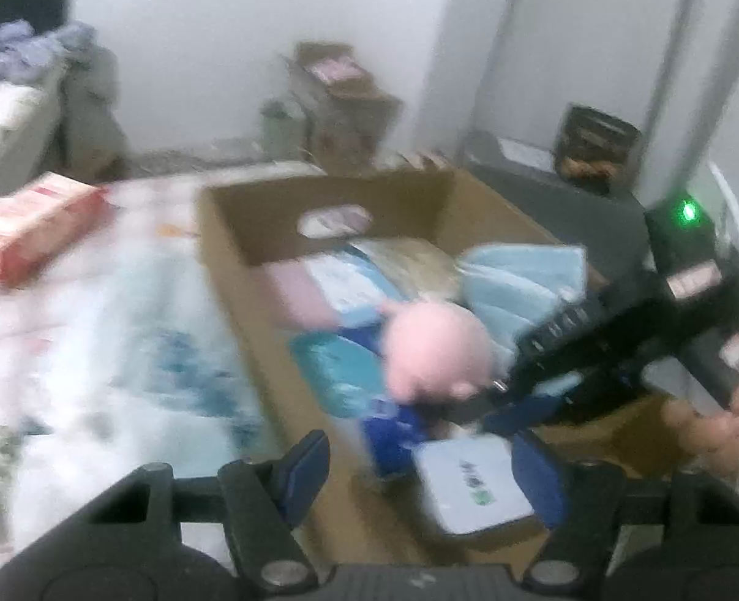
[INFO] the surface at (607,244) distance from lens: 45.9 in.
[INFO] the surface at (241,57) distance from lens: 66.0 in.
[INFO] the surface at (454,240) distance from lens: 20.5 in.
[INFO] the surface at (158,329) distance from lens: 9.5 in.
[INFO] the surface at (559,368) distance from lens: 8.6 in.
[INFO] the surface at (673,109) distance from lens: 39.9 in.
